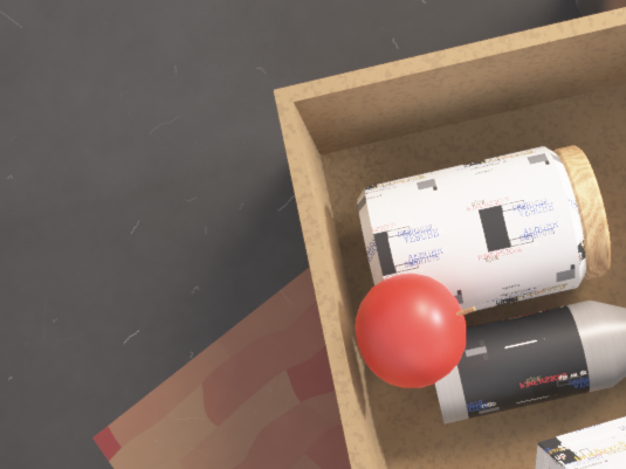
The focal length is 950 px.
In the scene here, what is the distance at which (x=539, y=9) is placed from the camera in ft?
2.125

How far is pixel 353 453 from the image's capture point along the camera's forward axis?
0.496 metres

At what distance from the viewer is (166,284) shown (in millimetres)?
650

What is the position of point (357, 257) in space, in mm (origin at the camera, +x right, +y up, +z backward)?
(30, -16, -632)

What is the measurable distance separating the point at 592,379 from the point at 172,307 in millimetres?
277

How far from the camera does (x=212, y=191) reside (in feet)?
2.155

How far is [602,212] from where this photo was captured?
0.532 meters

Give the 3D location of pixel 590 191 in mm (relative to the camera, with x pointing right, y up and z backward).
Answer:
(158, 25, -534)

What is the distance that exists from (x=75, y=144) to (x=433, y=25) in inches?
10.40

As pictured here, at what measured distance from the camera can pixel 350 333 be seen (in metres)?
0.561

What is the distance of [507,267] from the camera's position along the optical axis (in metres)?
0.539

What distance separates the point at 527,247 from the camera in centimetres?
53.4
